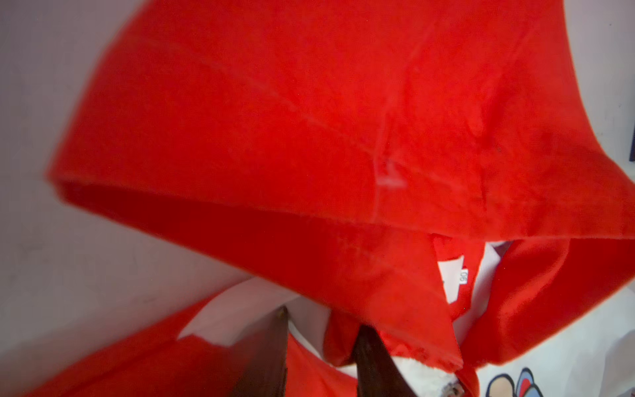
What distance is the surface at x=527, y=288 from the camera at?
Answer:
It's about 14 centimetres away.
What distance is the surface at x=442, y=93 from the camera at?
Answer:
It's about 9 centimetres away.
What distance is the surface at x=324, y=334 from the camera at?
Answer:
It's about 8 centimetres away.
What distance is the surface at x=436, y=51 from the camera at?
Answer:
It's about 9 centimetres away.
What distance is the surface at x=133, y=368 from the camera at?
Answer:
It's about 7 centimetres away.
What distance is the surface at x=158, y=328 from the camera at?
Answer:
It's about 8 centimetres away.
